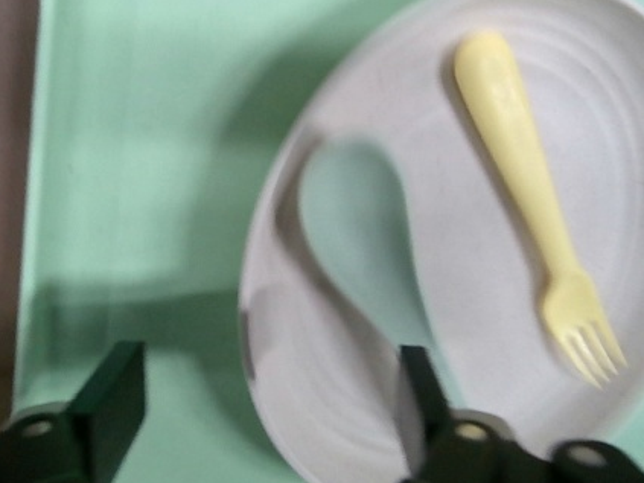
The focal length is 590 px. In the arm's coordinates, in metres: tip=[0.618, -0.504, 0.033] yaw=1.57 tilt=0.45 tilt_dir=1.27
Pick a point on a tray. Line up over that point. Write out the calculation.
Tray: at (166, 25)
Where the gripper would land: (253, 367)
Error right in the picture ≈ -0.016 m
Error up in the picture ≈ 0.101 m
Picture right, in the arm's axes = (cos(yaw), sin(yaw)) = (cos(1.57), sin(1.57)) = (0.001, 1.000)
Picture up, in the arm's axes = (-sin(yaw), cos(yaw)) = (-1.000, 0.001)
Move = error right × picture right + error up × picture up = -0.016 × (0.001, 1.000) + 0.101 × (-1.000, 0.001) = (-0.101, -0.016) m
Target = tip + move = (0.618, -0.504) + (-0.101, -0.016) = (0.517, -0.520) m
Length of the move = √((-0.101)² + (-0.016)²) = 0.102 m
Lined up to begin with (within 0.02 m)? 0.102 ≥ 0.02, so no
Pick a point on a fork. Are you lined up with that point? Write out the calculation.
Fork: at (521, 154)
Where the gripper would land: (253, 367)
Error right in the picture ≈ 0.103 m
Error up in the picture ≈ 0.055 m
Picture right, in the arm's axes = (cos(yaw), sin(yaw)) = (cos(1.57), sin(1.57)) = (0.001, 1.000)
Picture up, in the arm's axes = (-sin(yaw), cos(yaw)) = (-1.000, 0.001)
Move = error right × picture right + error up × picture up = 0.103 × (0.001, 1.000) + 0.055 × (-1.000, 0.001) = (-0.055, 0.103) m
Target = tip + move = (0.618, -0.504) + (-0.055, 0.103) = (0.563, -0.401) m
Length of the move = √((-0.055)² + 0.103²) = 0.117 m
Lined up (within 0.02 m)? 0.117 ≥ 0.02, so no
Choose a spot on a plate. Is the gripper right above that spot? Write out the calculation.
Plate: at (608, 130)
Where the gripper would land: (253, 367)
Error right in the picture ≈ 0.154 m
Error up in the picture ≈ 0.058 m
Picture right, in the arm's axes = (cos(yaw), sin(yaw)) = (cos(1.57), sin(1.57)) = (0.001, 1.000)
Picture up, in the arm's axes = (-sin(yaw), cos(yaw)) = (-1.000, 0.001)
Move = error right × picture right + error up × picture up = 0.154 × (0.001, 1.000) + 0.058 × (-1.000, 0.001) = (-0.058, 0.154) m
Target = tip + move = (0.618, -0.504) + (-0.058, 0.154) = (0.560, -0.350) m
Length of the move = √((-0.058)² + 0.154²) = 0.165 m
Lined up (within 0.02 m)? 0.165 ≥ 0.02, so no
